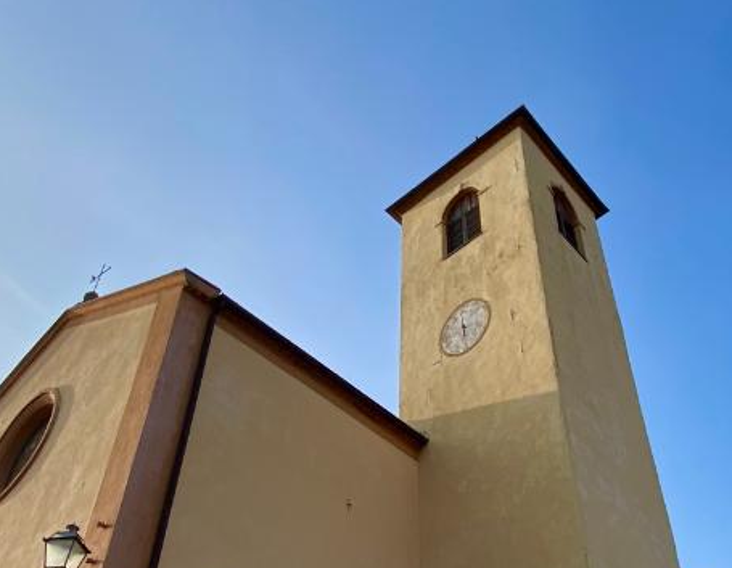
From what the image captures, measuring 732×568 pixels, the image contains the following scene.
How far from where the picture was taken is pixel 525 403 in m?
13.4

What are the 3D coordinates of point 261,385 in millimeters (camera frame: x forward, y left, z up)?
(12076, 1400, -1413)

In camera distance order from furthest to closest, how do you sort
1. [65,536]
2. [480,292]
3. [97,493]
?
[480,292]
[97,493]
[65,536]

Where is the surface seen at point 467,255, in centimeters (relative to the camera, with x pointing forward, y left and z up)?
(1722, -202, 53)

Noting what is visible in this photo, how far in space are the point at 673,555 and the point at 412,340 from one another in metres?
6.41

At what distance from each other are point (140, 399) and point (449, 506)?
17.8 feet

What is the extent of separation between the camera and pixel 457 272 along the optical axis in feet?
56.2

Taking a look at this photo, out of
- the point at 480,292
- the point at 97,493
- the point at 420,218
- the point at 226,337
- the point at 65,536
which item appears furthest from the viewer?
the point at 420,218

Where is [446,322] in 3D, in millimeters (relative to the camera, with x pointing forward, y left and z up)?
(16418, -1540, -750)

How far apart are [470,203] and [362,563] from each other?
8.90 metres

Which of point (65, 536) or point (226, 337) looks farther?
point (226, 337)

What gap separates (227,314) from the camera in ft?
39.5

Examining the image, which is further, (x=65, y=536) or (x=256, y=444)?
(x=256, y=444)

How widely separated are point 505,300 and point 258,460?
234 inches

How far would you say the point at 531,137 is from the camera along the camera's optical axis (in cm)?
1893

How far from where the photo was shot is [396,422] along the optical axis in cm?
1431

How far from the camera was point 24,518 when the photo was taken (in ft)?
36.2

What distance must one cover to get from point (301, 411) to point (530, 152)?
8.63 meters

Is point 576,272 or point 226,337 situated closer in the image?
point 226,337

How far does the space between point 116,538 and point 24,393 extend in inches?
227

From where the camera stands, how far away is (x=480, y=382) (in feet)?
47.8

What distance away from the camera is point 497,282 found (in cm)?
1583

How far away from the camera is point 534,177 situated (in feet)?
58.1
